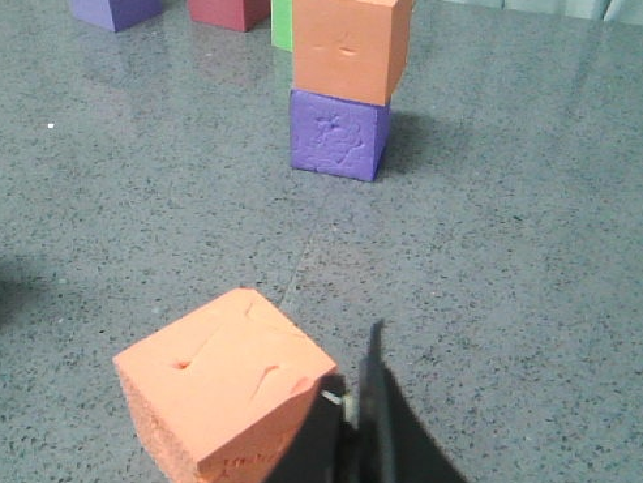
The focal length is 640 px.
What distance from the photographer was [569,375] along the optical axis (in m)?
0.317

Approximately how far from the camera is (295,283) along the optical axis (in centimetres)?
36.4

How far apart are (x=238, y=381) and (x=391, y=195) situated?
0.723 feet

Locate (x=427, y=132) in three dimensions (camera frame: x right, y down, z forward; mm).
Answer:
(81, -83, 490)

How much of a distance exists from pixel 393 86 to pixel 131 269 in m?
0.196

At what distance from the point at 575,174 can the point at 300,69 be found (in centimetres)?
20.7

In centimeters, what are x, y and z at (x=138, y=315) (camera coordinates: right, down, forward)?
(-9.7, 3.9, 34.5)

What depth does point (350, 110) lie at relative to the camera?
40.7 cm

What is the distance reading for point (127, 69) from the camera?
55.5cm

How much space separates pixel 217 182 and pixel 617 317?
261mm

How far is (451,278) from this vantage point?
0.369 m

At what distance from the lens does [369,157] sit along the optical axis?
1.395 feet

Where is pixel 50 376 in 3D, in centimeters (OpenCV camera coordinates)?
(-13.0, 6.5, 31.5)

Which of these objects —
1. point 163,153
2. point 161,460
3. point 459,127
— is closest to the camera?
point 161,460

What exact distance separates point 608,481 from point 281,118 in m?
0.338

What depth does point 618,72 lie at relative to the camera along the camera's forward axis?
572 mm

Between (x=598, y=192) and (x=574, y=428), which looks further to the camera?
(x=598, y=192)

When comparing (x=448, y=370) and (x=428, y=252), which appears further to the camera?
(x=428, y=252)

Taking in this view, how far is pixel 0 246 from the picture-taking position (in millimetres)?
385

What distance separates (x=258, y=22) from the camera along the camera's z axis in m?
0.633

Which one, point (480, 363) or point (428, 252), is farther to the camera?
point (428, 252)

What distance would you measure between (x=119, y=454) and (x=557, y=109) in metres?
0.418

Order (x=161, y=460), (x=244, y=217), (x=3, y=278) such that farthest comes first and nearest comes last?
(x=244, y=217), (x=3, y=278), (x=161, y=460)
